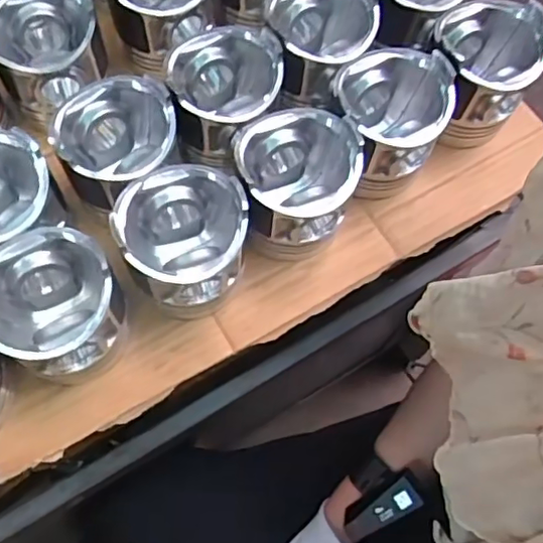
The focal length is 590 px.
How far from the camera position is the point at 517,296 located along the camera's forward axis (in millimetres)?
309

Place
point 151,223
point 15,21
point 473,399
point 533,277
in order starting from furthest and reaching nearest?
1. point 15,21
2. point 151,223
3. point 473,399
4. point 533,277

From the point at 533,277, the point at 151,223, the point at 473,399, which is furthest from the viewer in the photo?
the point at 151,223

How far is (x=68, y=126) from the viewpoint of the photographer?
16.09 inches

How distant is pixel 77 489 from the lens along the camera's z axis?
1.594ft

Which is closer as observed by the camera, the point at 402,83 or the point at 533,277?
the point at 533,277

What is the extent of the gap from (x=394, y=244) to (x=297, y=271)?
0.077m

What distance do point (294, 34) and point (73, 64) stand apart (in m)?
0.173

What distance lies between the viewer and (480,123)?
0.456 m

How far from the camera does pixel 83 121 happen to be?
1.347 feet

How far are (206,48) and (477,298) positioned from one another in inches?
10.11

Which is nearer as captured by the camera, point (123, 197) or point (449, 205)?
point (123, 197)

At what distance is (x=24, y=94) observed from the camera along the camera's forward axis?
0.438m

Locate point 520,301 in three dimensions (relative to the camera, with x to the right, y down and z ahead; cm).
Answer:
(12.8, 1.6, 31.0)

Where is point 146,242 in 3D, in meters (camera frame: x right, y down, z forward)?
(-0.087, -0.020, 0.409)

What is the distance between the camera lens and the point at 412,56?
41.6 cm

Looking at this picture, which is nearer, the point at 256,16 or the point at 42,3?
the point at 42,3

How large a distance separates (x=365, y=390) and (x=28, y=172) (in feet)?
2.877

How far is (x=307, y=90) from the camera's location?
456mm

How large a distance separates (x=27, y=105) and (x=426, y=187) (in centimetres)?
31.4

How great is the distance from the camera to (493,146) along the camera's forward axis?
0.488m

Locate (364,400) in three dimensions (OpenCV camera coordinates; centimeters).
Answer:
(18.2, 25.3, 117.4)

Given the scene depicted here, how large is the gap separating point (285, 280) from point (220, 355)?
0.074 meters
